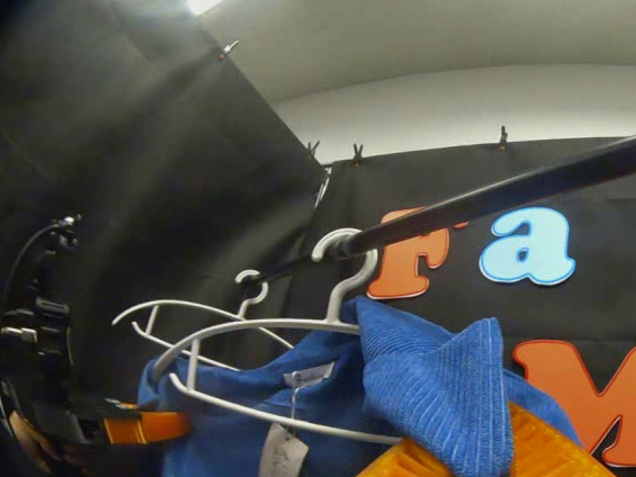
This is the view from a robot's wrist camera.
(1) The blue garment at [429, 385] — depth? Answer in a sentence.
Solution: The camera is separated from the blue garment at [429, 385] by 11.9 cm.
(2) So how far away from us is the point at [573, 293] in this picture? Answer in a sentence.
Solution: The camera sees the point at [573, 293] at a depth of 63.9 cm.
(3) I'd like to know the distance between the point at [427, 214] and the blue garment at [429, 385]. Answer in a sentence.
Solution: The actual distance between the point at [427, 214] and the blue garment at [429, 385] is close to 16.0 cm.
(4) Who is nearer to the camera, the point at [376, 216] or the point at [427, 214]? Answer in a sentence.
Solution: Of the point at [376, 216] and the point at [427, 214], the lower depth value goes to the point at [427, 214].
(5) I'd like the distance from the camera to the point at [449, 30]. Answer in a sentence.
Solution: The point at [449, 30] has a depth from the camera of 178.3 cm.
